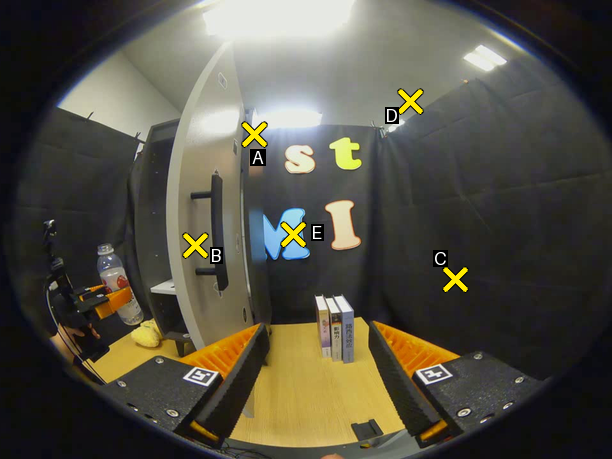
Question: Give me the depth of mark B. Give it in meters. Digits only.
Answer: 0.208

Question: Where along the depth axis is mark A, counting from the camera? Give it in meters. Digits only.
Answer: 0.558

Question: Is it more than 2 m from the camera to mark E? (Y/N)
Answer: N

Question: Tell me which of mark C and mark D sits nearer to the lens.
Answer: mark C

